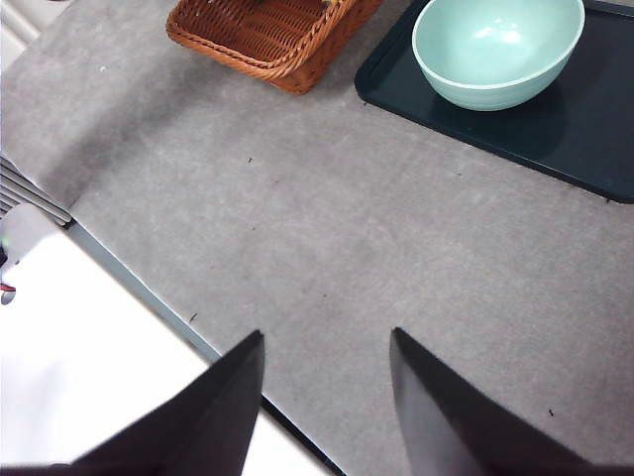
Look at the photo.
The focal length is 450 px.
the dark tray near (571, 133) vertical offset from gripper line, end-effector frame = 2 centimetres up
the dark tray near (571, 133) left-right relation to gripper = right
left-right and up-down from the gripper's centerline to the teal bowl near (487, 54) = 14 centimetres right; 8 centimetres up
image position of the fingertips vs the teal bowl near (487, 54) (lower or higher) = lower
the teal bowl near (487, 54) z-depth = 39 centimetres
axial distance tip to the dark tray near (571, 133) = 24 centimetres
